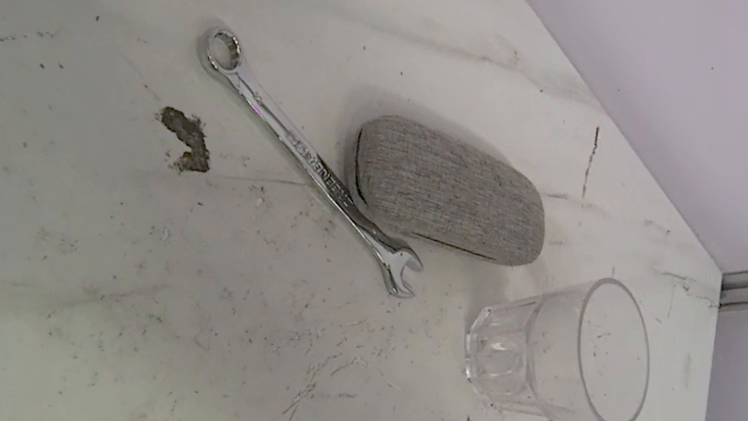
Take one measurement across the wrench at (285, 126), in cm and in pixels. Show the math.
Real size ~ 16.5 cm
Edges: (210, 32), (407, 279)
Size in pixels = sqrt((407 - 210)**2 + (279 - 32)**2) = 316 px
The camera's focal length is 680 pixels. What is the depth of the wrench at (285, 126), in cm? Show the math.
Distance = focal length * real size / size in pixels = 680 * 16.5 / 316 = 35.5 cm
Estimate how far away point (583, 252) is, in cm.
55.2
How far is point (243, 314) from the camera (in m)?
0.330
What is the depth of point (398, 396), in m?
0.396
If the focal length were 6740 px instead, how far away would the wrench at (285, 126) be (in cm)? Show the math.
Distance = focal length * real size / size in pixels = 6740 * 16.5 / 316 = 351.9 cm
